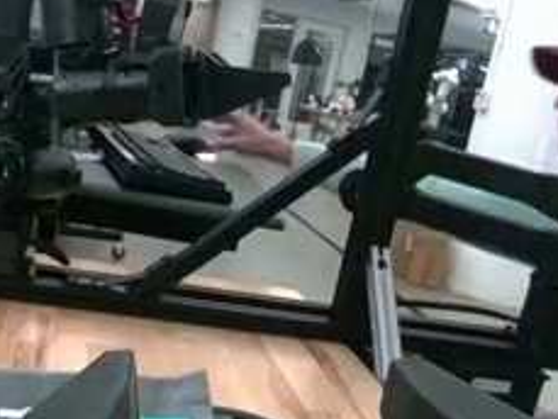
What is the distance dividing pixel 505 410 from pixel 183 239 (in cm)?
70.7

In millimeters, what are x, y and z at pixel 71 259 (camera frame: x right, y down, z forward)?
(-204, 49, 753)

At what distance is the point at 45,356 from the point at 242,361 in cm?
14.7

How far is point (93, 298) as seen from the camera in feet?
2.13

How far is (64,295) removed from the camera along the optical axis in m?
0.64

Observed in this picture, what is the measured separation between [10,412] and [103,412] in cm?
37.6

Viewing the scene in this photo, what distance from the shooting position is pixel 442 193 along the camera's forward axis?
2.644 feet

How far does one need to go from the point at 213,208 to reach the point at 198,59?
20.4 centimetres

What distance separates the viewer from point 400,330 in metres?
0.76

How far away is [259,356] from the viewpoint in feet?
1.96

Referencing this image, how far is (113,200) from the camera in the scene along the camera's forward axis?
76.9 cm

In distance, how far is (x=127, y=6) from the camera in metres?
0.67

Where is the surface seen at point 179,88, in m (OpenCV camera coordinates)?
(-0.080, -0.094, 0.621)

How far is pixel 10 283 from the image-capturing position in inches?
24.87

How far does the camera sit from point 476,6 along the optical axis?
3.92 metres

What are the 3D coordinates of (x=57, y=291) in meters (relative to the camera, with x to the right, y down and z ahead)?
(-0.185, 0.068, 0.638)
